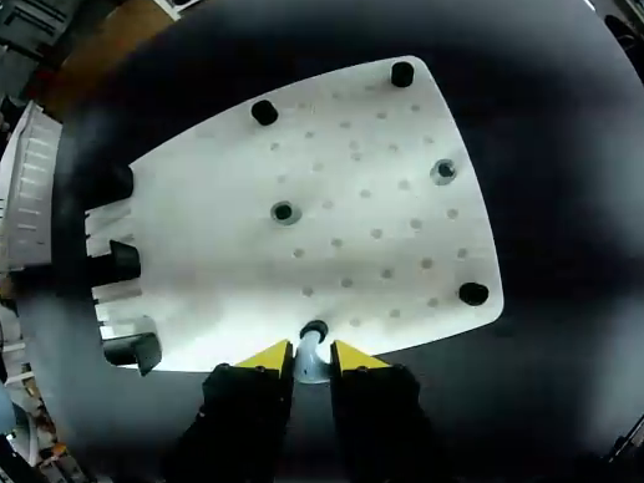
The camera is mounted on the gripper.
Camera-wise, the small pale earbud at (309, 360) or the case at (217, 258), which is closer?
the small pale earbud
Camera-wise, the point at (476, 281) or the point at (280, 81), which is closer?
the point at (476, 281)
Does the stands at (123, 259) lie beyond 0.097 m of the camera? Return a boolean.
true
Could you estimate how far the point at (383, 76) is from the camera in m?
0.129 m
